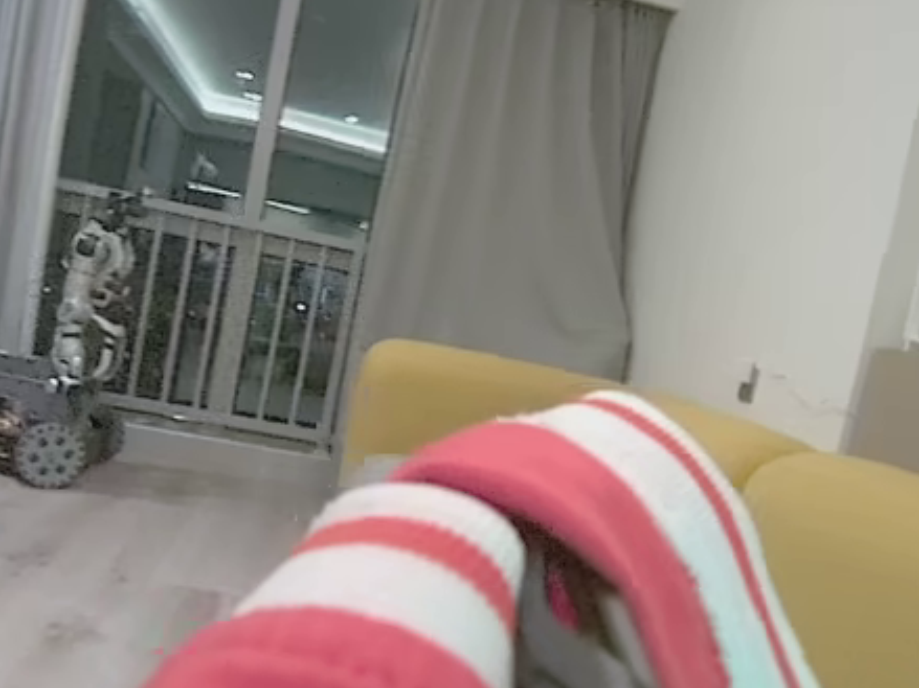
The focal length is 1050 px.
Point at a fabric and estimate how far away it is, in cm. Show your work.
Location: (522, 113)
Endpoints: (389, 152), (631, 182)
Apparent size = sqrt((631 - 389)^2 + (182 - 152)^2) = 244 px
True size: about 93.0 cm
Depth = focal length * true size / apparent size = 1050 * 93.0 / 244 = 400.2 cm
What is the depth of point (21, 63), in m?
3.682
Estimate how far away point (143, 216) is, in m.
3.731
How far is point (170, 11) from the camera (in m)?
4.066
